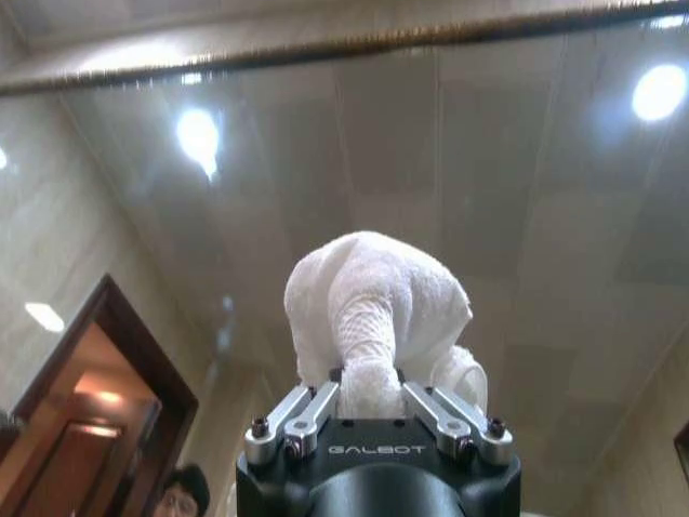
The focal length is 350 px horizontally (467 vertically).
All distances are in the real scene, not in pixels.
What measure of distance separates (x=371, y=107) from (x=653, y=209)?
0.855 meters

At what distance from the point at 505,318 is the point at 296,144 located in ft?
3.051

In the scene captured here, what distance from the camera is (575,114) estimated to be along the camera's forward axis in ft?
2.991

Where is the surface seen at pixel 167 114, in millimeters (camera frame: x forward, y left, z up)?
(1154, 578, 354)

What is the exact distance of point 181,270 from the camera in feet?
5.197

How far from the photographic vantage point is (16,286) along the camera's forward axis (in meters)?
1.117

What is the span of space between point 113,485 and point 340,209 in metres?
1.429

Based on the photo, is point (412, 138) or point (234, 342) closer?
point (412, 138)

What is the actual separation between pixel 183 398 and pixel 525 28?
1.818 m

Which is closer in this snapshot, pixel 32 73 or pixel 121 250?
pixel 32 73

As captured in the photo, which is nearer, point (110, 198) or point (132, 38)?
point (132, 38)

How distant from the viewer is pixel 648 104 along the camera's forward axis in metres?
0.871

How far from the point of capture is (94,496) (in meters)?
1.580

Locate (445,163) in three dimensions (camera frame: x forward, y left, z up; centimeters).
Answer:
(105.5, -30.4, 21.4)

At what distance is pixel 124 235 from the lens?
1459 millimetres

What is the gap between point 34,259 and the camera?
3.811 feet

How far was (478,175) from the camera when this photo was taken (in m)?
1.055
